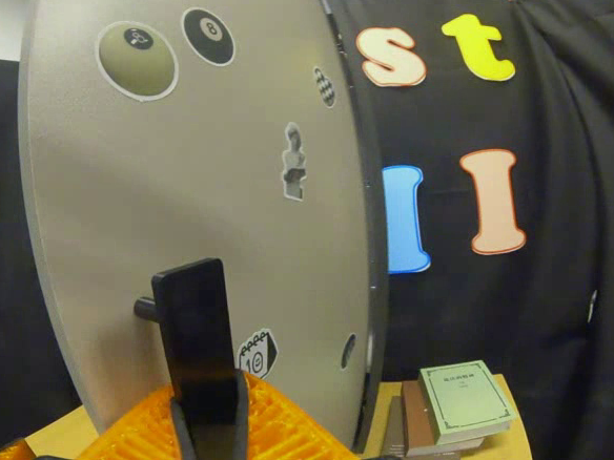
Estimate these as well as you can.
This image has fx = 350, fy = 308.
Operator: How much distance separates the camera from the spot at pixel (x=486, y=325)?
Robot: 83.1cm
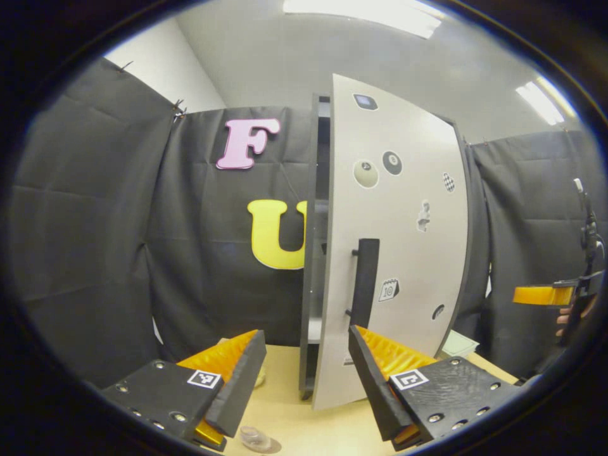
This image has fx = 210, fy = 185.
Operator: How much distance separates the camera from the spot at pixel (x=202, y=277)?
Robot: 79.3cm
